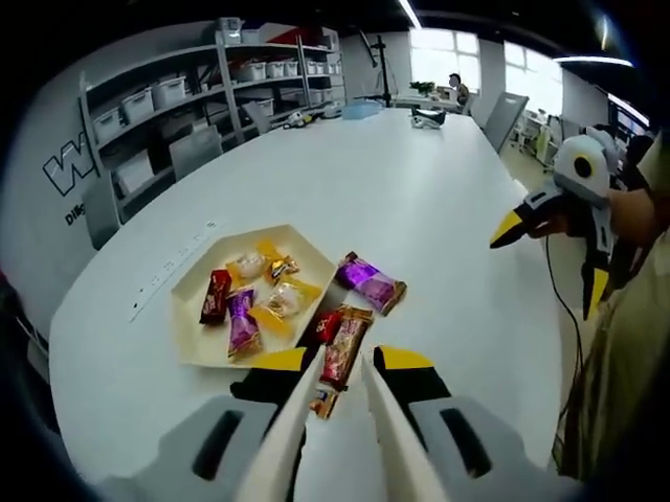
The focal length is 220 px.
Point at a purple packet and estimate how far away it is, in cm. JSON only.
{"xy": [357, 274], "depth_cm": 24.0}
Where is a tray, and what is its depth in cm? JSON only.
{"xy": [201, 344], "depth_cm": 20.0}
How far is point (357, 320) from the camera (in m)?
0.20
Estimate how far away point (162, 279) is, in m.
0.29
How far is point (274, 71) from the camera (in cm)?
206.9
